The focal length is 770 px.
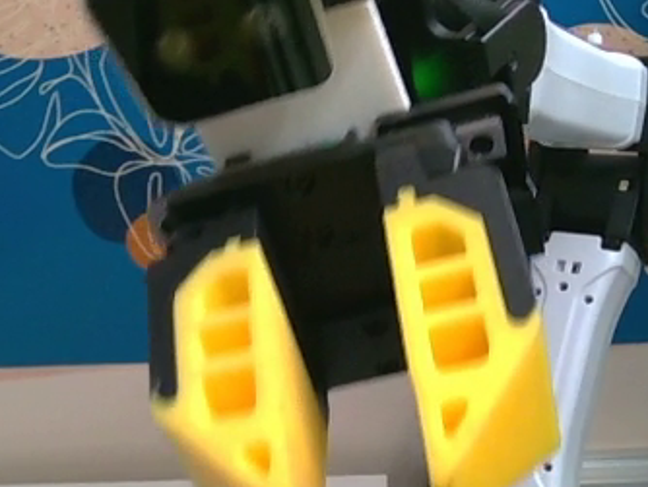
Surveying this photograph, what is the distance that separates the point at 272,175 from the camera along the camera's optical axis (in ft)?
0.59

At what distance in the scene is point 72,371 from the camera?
32.33 inches

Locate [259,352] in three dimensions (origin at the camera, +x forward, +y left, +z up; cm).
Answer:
(14.8, 1.3, -2.1)

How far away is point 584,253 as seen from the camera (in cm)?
48.7

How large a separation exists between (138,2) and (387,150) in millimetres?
63

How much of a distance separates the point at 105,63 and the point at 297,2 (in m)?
0.63

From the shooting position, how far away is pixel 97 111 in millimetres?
743

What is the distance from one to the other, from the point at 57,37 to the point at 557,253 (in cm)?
50.4

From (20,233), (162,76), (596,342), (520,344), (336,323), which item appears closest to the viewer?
(520,344)

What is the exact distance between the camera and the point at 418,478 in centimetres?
81.2

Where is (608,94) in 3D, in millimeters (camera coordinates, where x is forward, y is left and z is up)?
(437, -162, 85)

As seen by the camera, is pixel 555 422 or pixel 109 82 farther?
pixel 109 82

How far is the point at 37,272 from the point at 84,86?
201 mm

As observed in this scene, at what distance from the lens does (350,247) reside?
7.41 inches

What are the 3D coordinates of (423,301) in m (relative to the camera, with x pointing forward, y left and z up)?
(0.148, -0.019, -0.011)

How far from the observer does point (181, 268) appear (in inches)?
6.69

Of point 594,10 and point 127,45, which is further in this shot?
point 594,10

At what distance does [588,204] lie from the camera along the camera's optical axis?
0.49 meters

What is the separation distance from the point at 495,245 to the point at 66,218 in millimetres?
692

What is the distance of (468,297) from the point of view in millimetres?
148

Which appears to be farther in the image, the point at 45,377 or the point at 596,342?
the point at 45,377

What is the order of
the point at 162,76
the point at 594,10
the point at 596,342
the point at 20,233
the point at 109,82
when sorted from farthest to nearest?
the point at 20,233 > the point at 109,82 > the point at 594,10 > the point at 596,342 > the point at 162,76

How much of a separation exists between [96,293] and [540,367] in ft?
2.35
